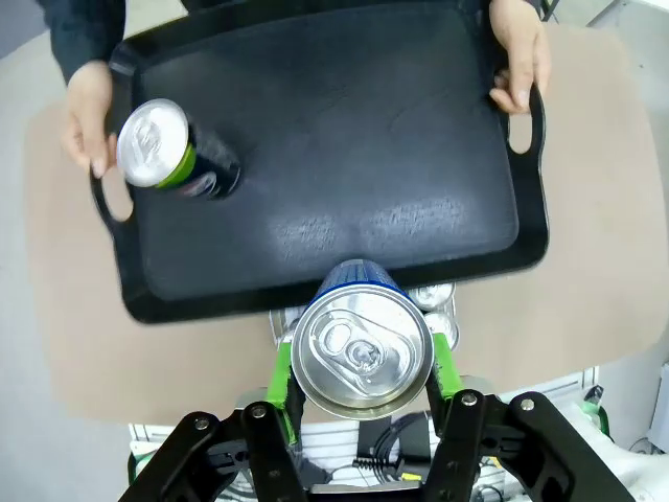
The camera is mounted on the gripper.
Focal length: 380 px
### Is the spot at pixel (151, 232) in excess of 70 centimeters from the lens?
no

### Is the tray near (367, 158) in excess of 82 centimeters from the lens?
no

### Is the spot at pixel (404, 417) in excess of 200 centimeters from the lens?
no

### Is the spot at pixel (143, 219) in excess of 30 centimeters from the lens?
yes

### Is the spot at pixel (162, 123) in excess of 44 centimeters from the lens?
no

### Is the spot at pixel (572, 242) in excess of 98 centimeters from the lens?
no

